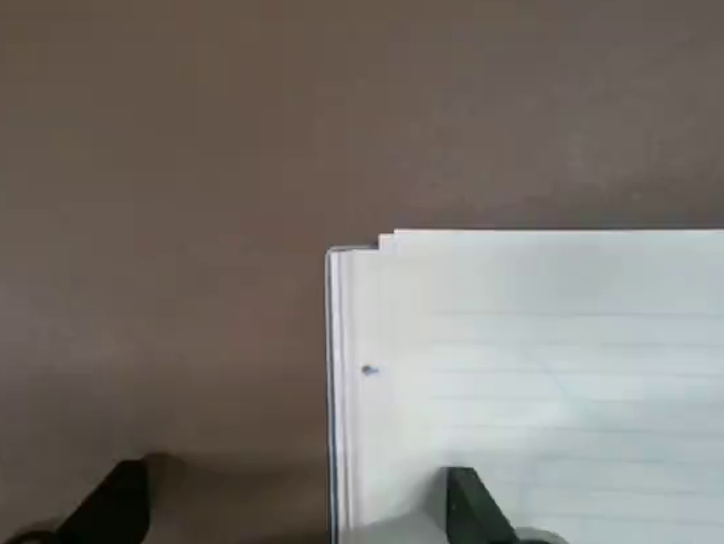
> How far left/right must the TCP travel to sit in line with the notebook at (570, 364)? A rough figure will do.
right 76 millimetres
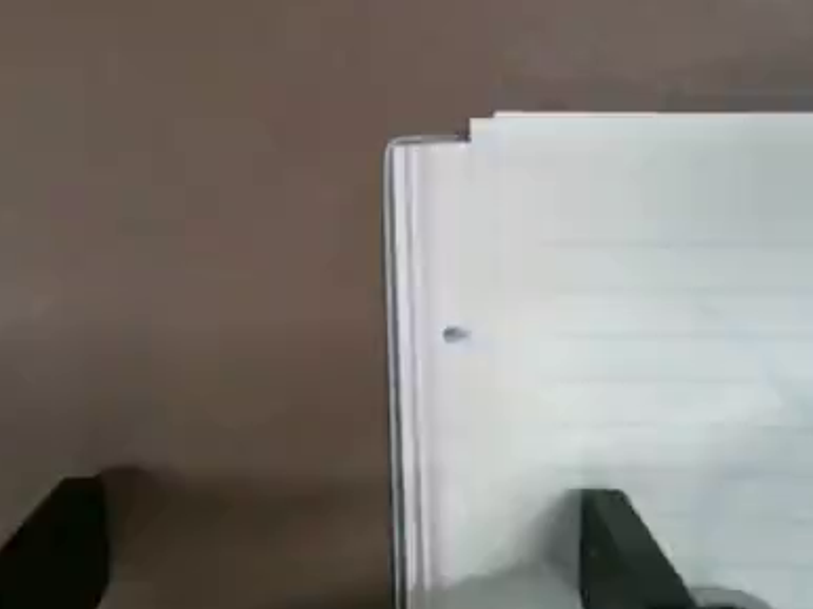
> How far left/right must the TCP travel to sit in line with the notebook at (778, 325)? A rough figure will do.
right 76 millimetres
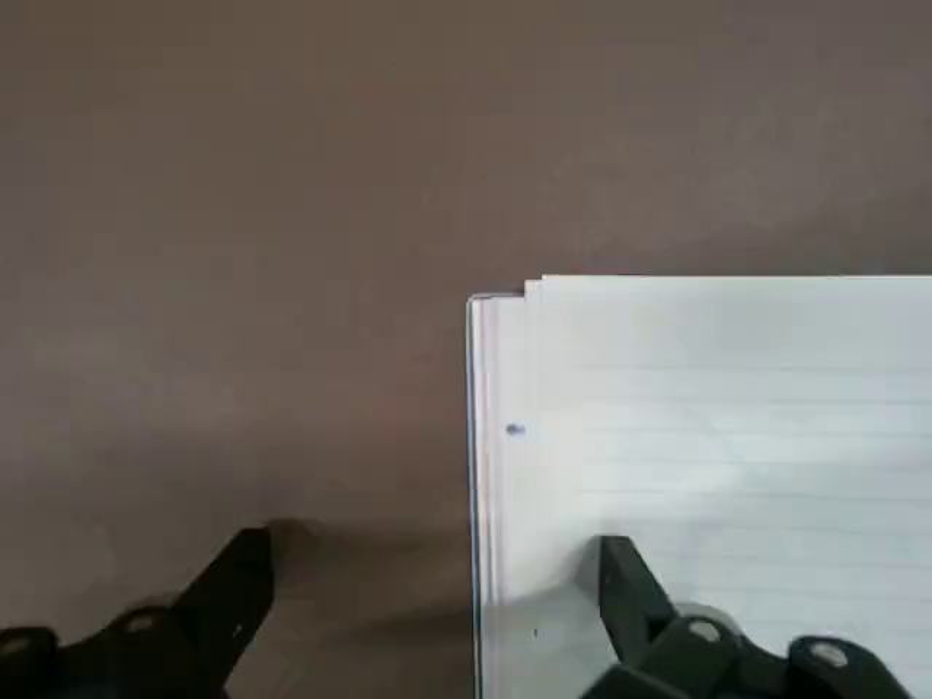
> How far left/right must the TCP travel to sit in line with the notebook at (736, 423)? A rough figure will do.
right 76 millimetres
